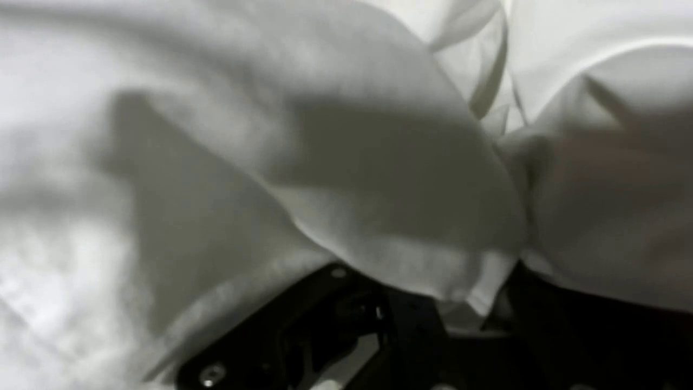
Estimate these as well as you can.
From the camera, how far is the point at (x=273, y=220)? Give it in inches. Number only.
4.7
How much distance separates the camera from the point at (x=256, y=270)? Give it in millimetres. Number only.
113
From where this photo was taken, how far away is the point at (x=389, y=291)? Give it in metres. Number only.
0.107
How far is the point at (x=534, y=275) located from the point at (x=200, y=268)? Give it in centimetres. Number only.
9.6
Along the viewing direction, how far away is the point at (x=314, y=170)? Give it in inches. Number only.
4.9
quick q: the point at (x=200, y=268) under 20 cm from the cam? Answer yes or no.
Yes.
